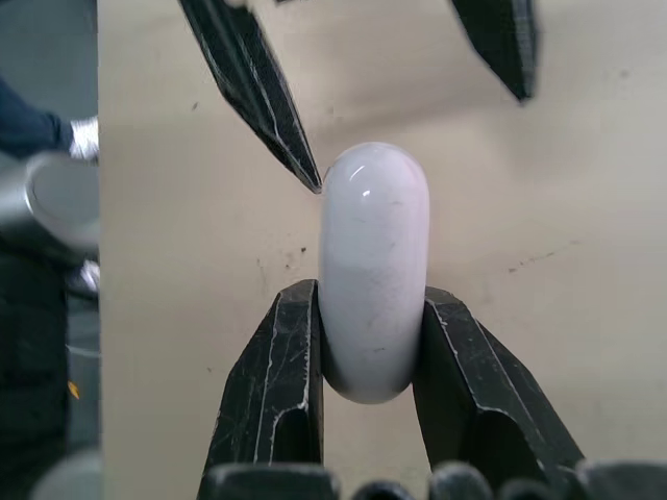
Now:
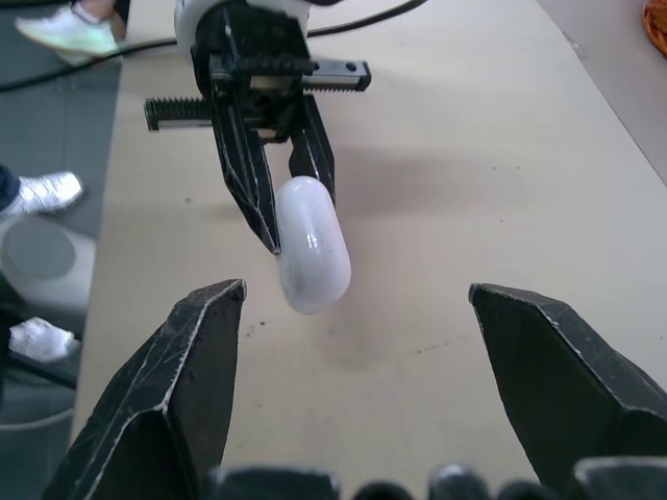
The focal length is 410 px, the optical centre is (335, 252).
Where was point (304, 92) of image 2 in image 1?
out of view
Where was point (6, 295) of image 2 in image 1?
[50, 243]
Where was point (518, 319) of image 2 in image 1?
on the gripper
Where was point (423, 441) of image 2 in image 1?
hidden
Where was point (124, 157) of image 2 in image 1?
[114, 64]
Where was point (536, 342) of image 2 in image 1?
on the gripper
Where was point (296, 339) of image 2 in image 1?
hidden
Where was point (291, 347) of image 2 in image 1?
hidden
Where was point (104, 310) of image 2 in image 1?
[116, 254]
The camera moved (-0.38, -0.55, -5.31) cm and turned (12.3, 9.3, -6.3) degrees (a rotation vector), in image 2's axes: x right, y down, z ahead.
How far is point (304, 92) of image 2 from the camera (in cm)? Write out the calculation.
Same point in image 1: out of view, so can't triangulate
Estimated depth: about 19.0 cm
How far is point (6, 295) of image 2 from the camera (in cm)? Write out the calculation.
Same point in image 1: (50, 243)
Lens distortion: small
Corrected for the turn = (50, 243) rotated by (-12.3, -9.3, 6.3) degrees = (-68, 297)
Shift in x = -68 - 6 = -74 px
Pixels from centre = -68 - 335 = -403 px
Depth = (focal length * move right - pixels from centre * move ahead) / shift = (410 * (-0.38) - (-403) * (-5.31)) / (-74) = (-155.8 - 2139.93) / (-74) = -2295.73 / (-74) = 31.0 cm
